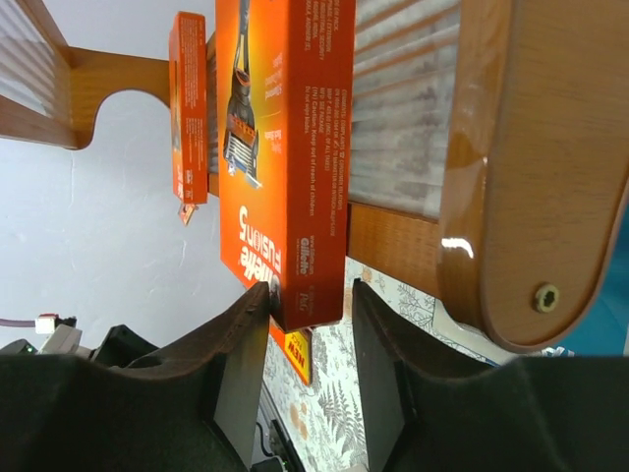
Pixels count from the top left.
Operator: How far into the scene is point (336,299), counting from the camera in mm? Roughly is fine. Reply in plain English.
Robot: Around 135 millimeters.
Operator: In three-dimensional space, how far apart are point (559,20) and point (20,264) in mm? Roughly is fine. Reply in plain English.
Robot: Around 828 millimeters.
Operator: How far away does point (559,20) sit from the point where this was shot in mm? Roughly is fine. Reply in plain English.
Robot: Somewhere near 62 millimeters.
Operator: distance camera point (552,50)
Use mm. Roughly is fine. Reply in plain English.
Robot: Looks like 63 millimeters.
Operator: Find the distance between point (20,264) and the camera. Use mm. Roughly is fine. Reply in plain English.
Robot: 670 millimeters or so.
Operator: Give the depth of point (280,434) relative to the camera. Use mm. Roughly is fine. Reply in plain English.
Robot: Estimated at 721 millimeters.
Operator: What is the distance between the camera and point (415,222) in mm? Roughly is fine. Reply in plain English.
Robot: 105 millimeters from the camera.
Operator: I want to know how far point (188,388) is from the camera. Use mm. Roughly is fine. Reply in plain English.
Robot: Roughly 54 millimeters.
